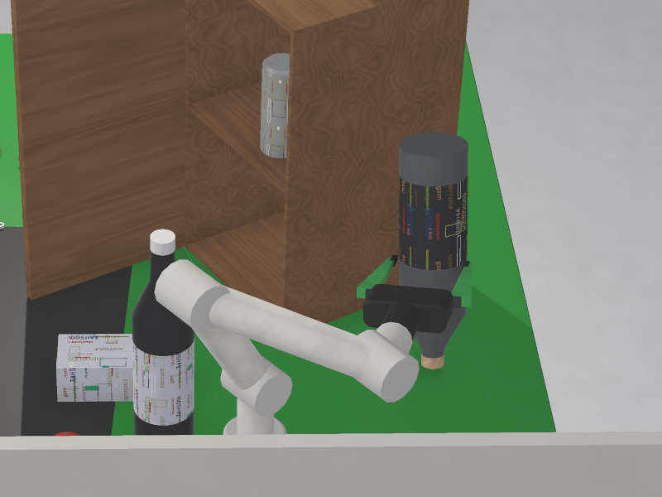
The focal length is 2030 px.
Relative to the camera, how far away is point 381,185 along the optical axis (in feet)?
8.837

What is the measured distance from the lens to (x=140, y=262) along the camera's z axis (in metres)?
2.863

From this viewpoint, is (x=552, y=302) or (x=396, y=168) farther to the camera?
(x=552, y=302)

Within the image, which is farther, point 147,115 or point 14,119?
point 14,119

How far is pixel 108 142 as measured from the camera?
2717 mm

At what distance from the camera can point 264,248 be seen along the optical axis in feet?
9.500

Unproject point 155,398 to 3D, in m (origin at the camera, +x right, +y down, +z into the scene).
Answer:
(-0.216, 0.185, 2.499)

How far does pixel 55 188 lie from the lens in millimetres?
2704

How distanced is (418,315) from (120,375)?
41.0 centimetres

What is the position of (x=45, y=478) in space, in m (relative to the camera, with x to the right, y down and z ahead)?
(-0.284, 0.228, 2.016)

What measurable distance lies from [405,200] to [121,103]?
0.414 metres

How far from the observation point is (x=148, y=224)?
111.62 inches

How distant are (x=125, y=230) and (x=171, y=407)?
38.9cm

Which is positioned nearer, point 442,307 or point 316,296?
point 442,307

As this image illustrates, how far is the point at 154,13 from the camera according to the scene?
264.9cm

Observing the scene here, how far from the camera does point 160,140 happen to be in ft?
9.084

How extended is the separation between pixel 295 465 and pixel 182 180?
87.9cm
